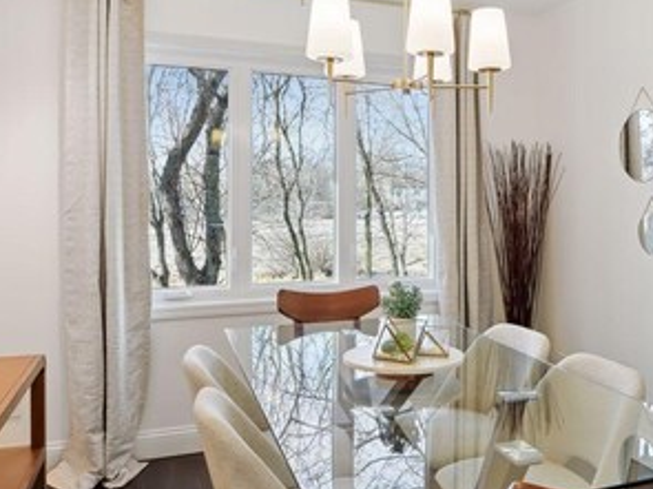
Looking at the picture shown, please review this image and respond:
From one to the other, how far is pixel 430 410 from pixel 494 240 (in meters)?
2.24

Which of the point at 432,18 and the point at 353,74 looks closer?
the point at 432,18

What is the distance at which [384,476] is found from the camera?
1600mm

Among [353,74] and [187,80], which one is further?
[187,80]

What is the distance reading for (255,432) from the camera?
216cm

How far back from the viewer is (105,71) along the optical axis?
3477 mm

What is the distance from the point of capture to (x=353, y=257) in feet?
13.5

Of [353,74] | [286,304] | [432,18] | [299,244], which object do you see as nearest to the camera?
[432,18]

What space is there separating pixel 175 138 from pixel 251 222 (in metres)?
0.60

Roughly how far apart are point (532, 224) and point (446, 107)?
2.88 feet

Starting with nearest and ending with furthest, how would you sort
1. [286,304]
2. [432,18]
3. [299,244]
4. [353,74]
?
[432,18], [353,74], [286,304], [299,244]

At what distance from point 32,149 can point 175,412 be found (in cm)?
148

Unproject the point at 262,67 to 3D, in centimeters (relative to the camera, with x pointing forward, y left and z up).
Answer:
(397, 34, 101)

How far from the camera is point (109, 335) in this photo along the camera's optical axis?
355cm

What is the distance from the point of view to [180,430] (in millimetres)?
3850

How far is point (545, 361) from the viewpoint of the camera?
7.99ft

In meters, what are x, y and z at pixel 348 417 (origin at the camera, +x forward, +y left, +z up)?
(2.00, -0.08, -0.49)

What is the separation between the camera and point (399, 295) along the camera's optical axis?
2573mm

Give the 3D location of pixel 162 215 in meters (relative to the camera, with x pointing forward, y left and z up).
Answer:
(3.93, 0.84, 0.16)

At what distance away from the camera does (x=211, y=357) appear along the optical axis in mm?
2526

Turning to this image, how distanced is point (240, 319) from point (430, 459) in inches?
92.4

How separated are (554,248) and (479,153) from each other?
2.51 feet

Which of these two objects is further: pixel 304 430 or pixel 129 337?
pixel 129 337
